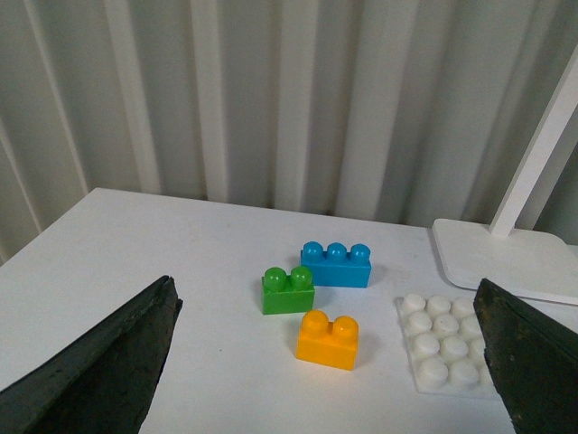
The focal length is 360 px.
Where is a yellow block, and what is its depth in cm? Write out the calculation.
Position in the image: (327, 340)
Edges: (299, 333), (357, 345)
Size in the image = √((357 − 299)² + (345 − 333)²) = 59 px
Real size ≈ 6.3 cm
Depth = focal length × real size / size in the image = 360 × 6.3 / 59 = 38.4 cm
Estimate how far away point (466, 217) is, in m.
0.689
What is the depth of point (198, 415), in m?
0.348
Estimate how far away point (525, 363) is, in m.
0.080
